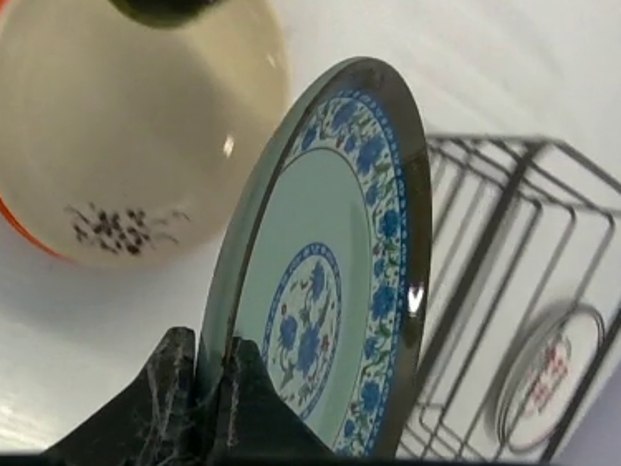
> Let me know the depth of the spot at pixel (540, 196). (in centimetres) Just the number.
60.2
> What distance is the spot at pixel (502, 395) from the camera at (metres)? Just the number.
0.681
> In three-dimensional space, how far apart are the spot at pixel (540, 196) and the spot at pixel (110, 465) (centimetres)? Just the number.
57.9
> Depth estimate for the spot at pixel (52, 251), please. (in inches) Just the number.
11.1
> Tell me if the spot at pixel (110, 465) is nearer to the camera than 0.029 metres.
nope
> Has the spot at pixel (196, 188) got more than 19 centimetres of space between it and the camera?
yep
